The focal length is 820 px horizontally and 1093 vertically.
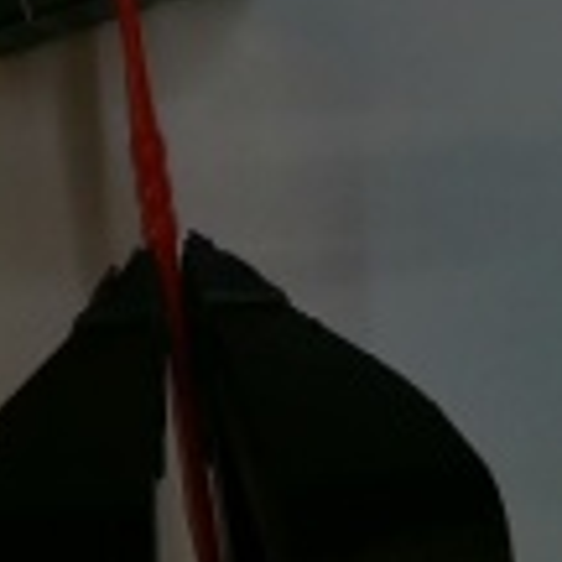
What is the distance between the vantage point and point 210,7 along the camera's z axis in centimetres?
20.3

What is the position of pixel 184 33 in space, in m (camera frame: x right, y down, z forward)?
(-0.024, -0.047, 0.203)

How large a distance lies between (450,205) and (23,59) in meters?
0.11

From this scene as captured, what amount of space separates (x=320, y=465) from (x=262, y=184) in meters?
0.13

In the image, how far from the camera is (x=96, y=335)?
0.10 meters

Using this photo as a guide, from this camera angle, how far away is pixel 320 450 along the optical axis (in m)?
0.08

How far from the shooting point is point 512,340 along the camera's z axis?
21.4cm

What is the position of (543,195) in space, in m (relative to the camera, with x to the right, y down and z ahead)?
(0.063, -0.016, 0.210)

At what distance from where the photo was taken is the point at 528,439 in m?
0.22

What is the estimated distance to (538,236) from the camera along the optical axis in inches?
8.30

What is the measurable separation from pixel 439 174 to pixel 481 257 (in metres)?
0.02

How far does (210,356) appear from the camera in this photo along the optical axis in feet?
0.35

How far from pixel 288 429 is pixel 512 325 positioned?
13.9 cm

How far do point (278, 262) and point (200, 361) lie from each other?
0.10 metres

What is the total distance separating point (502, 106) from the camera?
207mm

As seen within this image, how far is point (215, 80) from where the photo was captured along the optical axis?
205mm

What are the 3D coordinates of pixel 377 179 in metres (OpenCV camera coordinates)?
(0.023, -0.019, 0.209)
